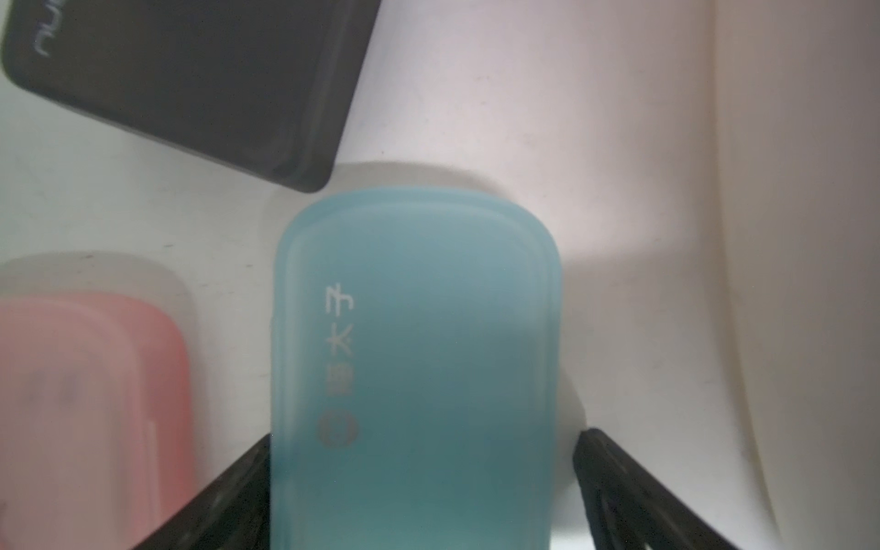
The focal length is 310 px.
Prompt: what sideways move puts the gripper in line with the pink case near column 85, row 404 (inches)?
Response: left by 3.8 inches

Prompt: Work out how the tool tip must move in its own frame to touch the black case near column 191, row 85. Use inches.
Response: left by 2.0 inches, up by 3.6 inches and forward by 0.4 inches

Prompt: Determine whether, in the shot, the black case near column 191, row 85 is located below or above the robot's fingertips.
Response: above

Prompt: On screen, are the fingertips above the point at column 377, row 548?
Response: yes

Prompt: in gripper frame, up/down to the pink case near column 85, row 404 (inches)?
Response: up by 0.8 inches

